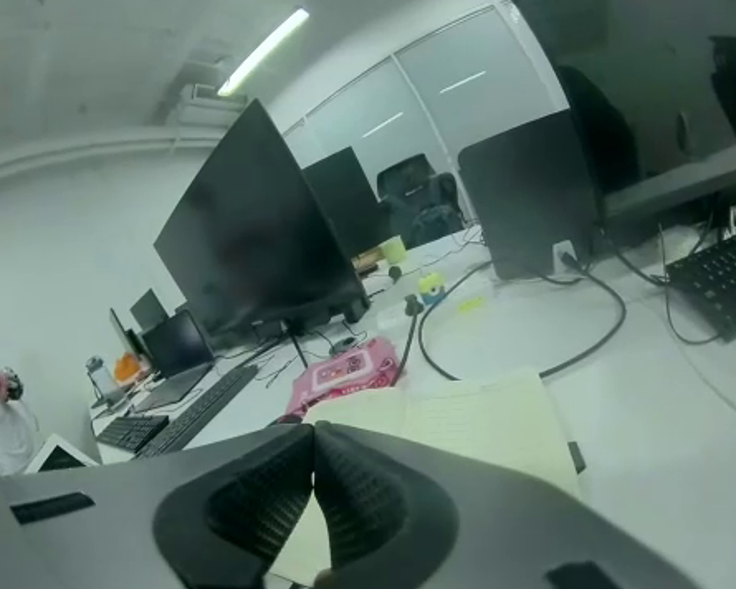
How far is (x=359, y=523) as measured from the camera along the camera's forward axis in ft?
0.234

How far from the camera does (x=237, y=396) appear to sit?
48.1 cm

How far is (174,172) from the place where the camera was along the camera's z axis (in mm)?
2554

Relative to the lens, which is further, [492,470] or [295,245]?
[295,245]

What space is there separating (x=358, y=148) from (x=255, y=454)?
330.1 cm

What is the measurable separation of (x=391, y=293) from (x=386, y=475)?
65.9cm

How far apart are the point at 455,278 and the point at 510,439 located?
1.521 ft

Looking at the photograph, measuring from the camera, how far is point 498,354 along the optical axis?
320mm

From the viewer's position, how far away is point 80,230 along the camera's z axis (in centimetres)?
146.3

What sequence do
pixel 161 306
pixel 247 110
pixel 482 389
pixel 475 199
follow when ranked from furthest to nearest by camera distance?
pixel 161 306 > pixel 475 199 > pixel 247 110 > pixel 482 389

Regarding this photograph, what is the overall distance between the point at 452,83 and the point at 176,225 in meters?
3.049

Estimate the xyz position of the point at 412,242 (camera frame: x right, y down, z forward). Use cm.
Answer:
(26.1, -29.9, 146.6)

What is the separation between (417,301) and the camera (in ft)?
1.525

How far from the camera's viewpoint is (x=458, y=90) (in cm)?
227.2

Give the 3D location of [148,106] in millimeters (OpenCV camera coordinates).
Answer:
(-2670, -2517, 2010)

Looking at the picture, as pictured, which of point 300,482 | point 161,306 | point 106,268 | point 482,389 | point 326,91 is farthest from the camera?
point 326,91

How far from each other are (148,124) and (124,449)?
151.00 inches

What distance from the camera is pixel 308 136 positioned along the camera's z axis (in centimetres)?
291.0

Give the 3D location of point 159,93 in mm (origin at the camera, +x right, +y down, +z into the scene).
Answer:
(-2461, -2634, 1982)

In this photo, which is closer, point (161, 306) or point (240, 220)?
point (240, 220)

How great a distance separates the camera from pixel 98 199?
5.428ft

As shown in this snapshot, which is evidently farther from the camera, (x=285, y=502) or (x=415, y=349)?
(x=415, y=349)

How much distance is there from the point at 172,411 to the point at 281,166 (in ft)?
2.344
